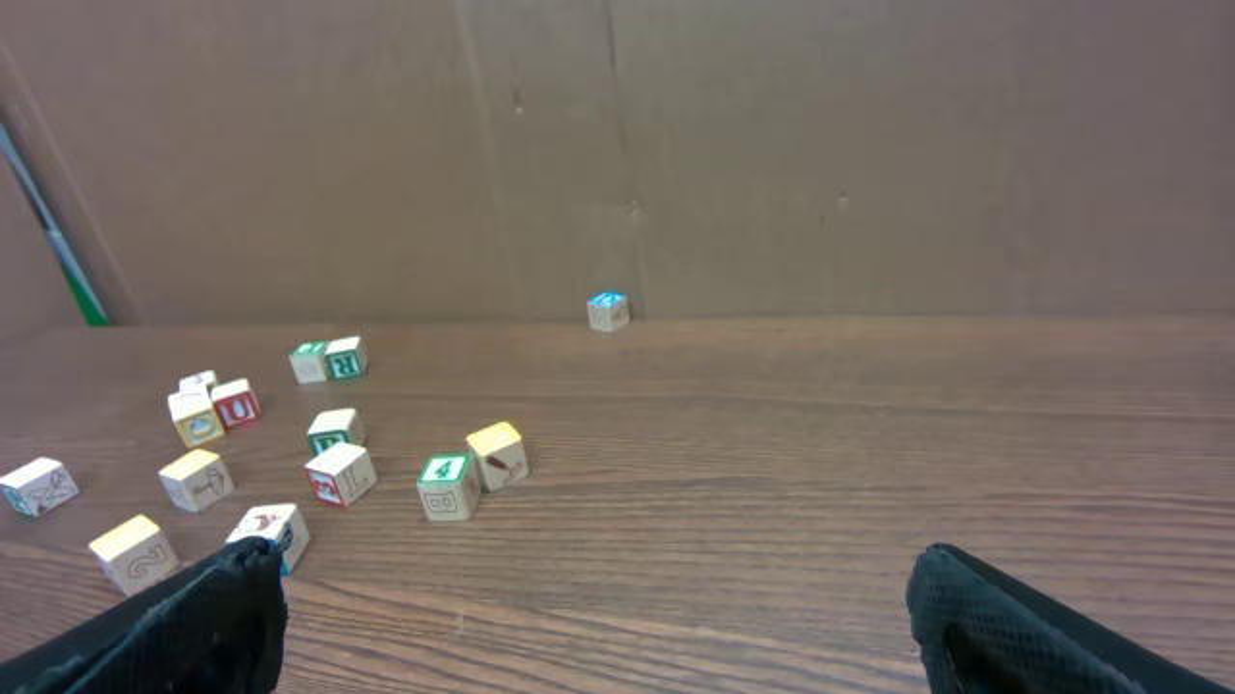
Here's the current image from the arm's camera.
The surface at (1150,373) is 0.000 m above the table.
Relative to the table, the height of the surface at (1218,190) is 0.102 m.
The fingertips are 0.185 m off the table.
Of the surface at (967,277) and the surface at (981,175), the surface at (981,175) is higher.
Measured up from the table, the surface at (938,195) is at 0.112 m.
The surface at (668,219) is 0.104 m above the table.
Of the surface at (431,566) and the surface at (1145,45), the surface at (1145,45) is higher.
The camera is 0.256 m above the table.
